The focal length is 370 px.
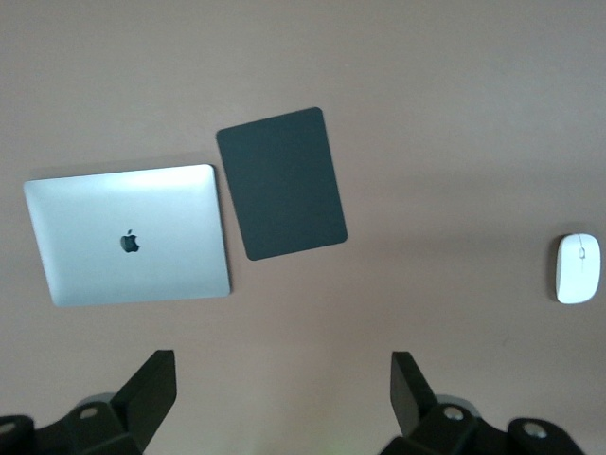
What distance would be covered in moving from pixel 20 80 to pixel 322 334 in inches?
23.86

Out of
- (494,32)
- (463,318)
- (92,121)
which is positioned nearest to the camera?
(494,32)

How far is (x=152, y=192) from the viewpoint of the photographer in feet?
1.845

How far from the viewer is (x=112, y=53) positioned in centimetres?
53.0

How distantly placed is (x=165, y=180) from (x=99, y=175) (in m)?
0.103

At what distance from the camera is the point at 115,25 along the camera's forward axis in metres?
0.522

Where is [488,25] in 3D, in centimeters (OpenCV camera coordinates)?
(25.3, -28.7, 50.5)

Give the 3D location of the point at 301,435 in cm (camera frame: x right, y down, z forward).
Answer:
(-0.8, 36.7, 65.6)

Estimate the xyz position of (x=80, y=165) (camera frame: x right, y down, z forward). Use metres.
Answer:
(-0.351, -0.103, 0.567)

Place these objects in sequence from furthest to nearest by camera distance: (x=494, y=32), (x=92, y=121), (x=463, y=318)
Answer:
(x=463, y=318)
(x=92, y=121)
(x=494, y=32)

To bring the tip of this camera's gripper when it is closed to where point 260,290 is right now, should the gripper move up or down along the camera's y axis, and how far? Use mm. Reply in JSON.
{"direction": "down", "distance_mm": 34}

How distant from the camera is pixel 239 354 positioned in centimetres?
62.6

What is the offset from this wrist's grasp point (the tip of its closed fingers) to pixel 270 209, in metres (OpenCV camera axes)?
(-0.045, -0.097, 0.405)

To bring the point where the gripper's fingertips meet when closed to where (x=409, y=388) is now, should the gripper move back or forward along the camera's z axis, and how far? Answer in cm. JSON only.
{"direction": "back", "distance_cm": 4.2}

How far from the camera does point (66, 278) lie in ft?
1.978

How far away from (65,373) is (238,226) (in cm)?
41.8

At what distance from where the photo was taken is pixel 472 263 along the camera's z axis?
578 mm

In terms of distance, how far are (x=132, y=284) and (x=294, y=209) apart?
29.6cm

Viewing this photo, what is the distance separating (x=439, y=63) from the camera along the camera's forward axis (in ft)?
1.698

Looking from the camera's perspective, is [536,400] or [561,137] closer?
[561,137]

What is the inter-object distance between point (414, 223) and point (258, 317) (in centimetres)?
29.5

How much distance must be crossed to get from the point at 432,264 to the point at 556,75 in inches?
12.66

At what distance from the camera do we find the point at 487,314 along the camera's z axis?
596mm

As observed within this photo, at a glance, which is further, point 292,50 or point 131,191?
point 131,191

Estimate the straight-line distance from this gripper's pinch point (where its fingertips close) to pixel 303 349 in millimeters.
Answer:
475

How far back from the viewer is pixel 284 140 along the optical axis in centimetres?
54.6
